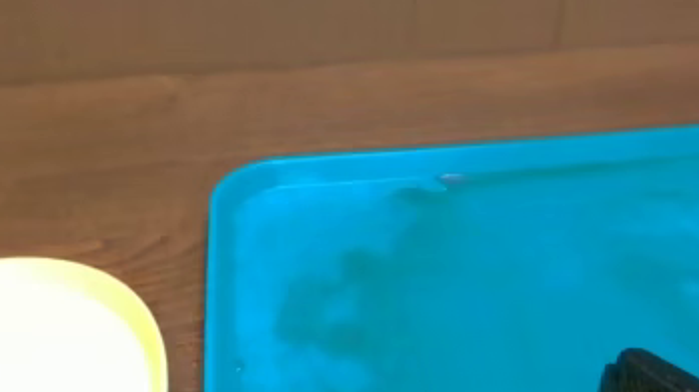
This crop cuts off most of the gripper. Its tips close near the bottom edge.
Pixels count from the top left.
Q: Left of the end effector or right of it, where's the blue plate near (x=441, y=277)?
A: right
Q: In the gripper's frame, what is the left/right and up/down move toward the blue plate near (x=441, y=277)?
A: right by 8.2 centimeters, down by 14.6 centimeters
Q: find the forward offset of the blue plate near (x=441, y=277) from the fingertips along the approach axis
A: 21.7 centimeters
